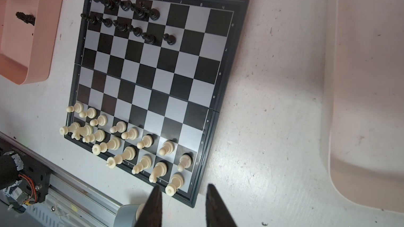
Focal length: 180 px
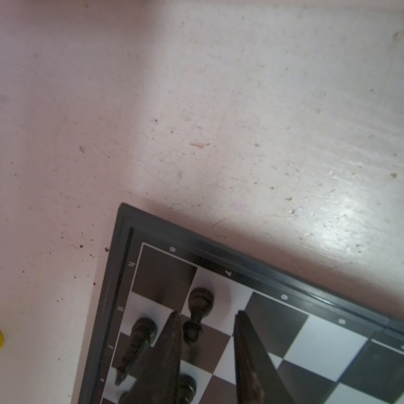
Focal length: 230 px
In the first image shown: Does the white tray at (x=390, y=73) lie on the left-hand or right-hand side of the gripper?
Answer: right
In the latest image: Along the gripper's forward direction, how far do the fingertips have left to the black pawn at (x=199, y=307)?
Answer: about 11 millimeters
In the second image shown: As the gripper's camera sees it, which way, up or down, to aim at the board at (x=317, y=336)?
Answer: down
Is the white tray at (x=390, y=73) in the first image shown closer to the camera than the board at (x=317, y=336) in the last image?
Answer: no
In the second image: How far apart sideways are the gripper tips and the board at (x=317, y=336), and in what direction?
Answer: right: 53 millimeters
